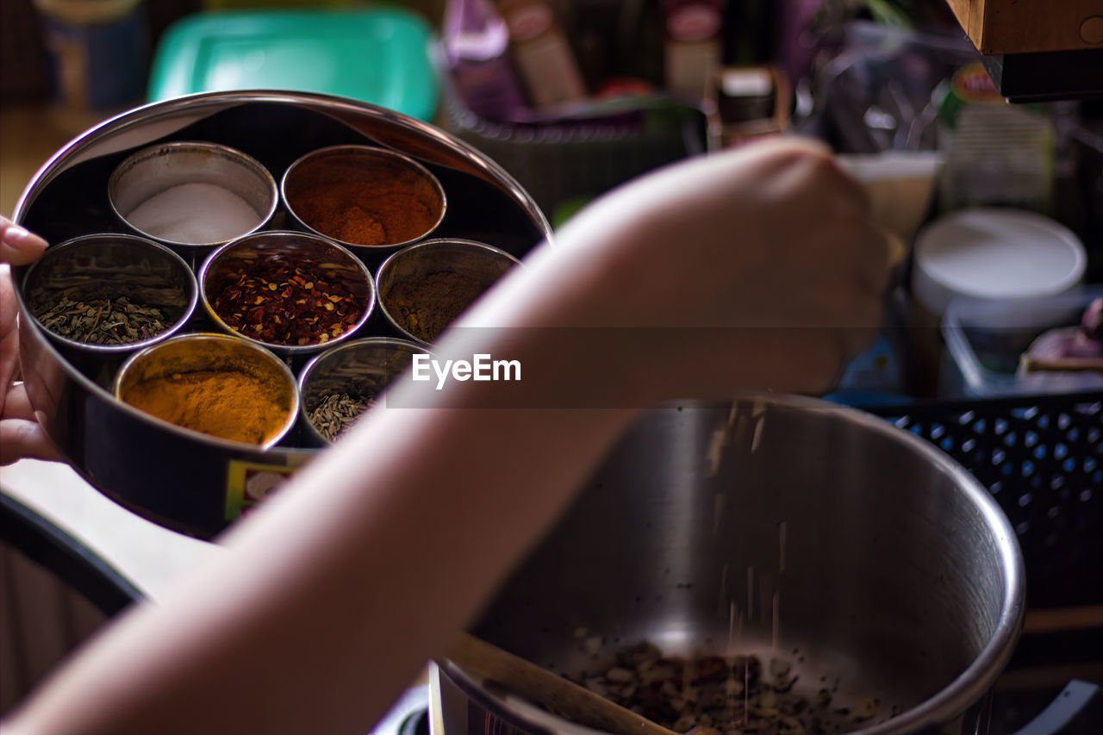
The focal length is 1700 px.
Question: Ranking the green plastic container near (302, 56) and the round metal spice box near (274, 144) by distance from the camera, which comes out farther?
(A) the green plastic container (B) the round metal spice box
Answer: (A)

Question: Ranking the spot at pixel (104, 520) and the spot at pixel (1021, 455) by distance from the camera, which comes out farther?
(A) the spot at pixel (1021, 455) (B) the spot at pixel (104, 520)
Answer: (B)

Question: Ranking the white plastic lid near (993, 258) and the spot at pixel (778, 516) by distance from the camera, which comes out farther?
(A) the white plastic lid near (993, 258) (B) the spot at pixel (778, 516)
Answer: (A)

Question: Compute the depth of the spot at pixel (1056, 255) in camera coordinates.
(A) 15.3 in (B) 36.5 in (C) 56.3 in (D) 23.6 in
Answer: (B)

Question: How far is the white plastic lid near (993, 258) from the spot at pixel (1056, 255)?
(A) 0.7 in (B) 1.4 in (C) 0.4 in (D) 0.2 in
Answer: (B)

